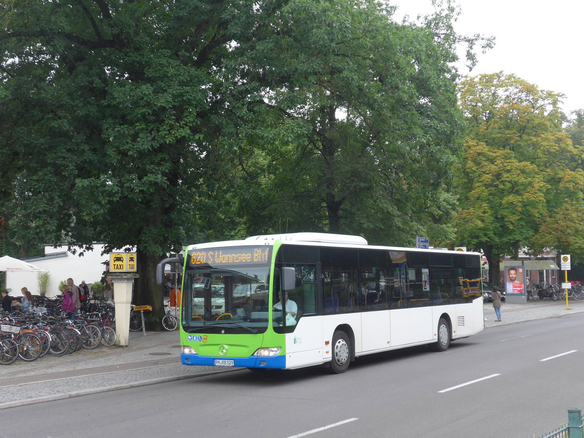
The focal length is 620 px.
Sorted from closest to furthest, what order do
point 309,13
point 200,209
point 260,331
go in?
point 260,331 → point 309,13 → point 200,209

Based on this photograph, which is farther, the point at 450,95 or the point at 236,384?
the point at 450,95

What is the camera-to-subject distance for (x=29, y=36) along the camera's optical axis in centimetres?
1794

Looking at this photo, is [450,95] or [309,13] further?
[450,95]

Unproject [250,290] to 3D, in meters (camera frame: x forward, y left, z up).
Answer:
(11.59, 0.78, -1.34)

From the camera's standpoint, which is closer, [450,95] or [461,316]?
[461,316]

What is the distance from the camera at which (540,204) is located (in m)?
40.2

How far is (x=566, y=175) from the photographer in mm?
42562

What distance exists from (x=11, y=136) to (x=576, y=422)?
61.5ft

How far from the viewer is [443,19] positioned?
2467 centimetres

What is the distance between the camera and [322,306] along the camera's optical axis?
12.5 m

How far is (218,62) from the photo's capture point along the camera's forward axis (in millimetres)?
21312

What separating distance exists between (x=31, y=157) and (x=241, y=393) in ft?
37.2

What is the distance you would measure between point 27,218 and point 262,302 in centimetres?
906

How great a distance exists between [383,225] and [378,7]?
7759mm

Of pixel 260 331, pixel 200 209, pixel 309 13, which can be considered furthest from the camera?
pixel 200 209

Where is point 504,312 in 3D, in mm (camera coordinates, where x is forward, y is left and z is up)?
(34375, -11850, -5187)

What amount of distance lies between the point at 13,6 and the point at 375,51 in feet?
34.5

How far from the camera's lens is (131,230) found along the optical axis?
72.4 feet

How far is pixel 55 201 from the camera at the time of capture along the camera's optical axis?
56.2 ft

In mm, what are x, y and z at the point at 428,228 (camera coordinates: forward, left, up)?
(29234, -6461, -449)

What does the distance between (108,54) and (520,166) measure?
95.3 feet

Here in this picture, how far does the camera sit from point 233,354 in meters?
11.5
